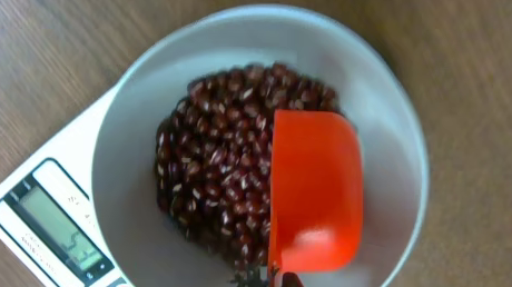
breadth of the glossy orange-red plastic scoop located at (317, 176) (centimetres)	2.8
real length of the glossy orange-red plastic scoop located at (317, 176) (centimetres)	4.9
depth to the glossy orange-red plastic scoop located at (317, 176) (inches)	4.2
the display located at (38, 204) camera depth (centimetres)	19.4
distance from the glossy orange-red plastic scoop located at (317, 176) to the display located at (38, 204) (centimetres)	16.7
